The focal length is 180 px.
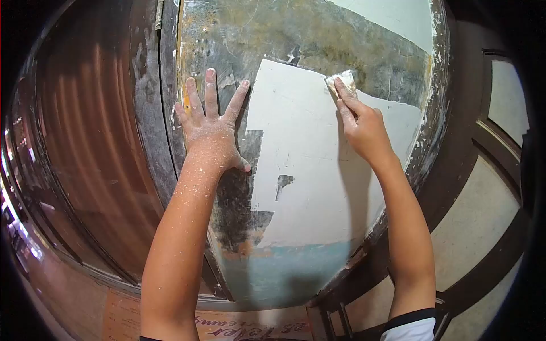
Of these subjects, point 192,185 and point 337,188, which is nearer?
point 192,185

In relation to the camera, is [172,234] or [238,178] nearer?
[172,234]

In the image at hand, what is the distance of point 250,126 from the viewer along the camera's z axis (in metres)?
0.303

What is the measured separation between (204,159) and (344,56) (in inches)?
11.42

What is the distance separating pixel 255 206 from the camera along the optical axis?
0.415 meters

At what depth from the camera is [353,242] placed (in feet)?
1.962

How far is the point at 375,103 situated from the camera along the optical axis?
0.953 ft

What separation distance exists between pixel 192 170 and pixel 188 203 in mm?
42

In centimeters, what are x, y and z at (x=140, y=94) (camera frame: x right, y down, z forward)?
(-23.6, -14.9, 24.1)

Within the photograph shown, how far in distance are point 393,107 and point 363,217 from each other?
14.03 inches

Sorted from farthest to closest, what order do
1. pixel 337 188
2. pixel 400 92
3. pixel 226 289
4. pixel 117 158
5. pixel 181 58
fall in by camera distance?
1. pixel 226 289
2. pixel 117 158
3. pixel 337 188
4. pixel 400 92
5. pixel 181 58

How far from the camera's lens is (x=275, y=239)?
50.5 cm

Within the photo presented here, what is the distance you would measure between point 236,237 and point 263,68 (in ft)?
1.414

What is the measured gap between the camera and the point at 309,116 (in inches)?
11.87

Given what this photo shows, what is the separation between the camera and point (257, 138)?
31.9 cm

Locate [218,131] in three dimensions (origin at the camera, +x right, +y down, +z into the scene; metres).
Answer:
(-0.072, -0.063, 0.249)

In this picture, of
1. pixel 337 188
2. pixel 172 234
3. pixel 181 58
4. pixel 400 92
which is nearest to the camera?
pixel 172 234

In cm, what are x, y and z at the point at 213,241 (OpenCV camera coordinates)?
(-15.9, 20.3, 48.1)

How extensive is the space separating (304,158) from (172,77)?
0.972 ft

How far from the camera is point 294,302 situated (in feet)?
3.445

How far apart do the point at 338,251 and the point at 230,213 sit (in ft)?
1.575

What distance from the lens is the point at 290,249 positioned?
1.801ft
